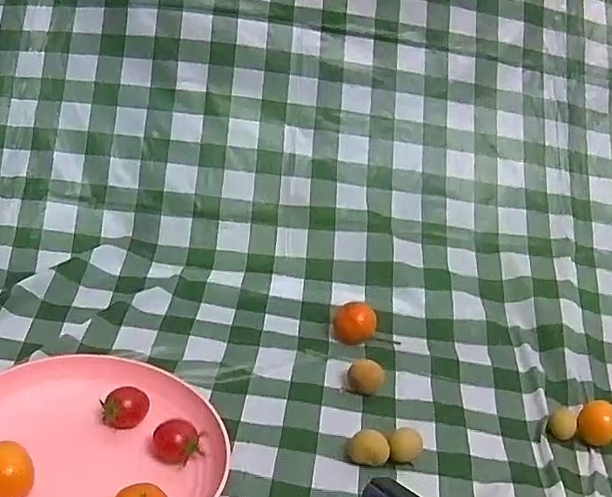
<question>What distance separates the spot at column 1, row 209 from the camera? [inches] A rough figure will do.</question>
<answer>25 in or so.</answer>
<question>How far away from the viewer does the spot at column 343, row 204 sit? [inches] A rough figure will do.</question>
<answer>Roughly 27 in from the viewpoint.</answer>
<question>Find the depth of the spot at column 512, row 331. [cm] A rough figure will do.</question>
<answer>Maybe 62 cm.</answer>
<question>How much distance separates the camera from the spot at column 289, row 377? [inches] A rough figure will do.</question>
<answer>Looks like 21 in.</answer>
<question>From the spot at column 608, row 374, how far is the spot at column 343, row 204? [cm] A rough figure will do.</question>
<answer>Estimated: 33 cm.</answer>
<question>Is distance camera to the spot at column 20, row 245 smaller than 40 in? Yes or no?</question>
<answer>yes</answer>
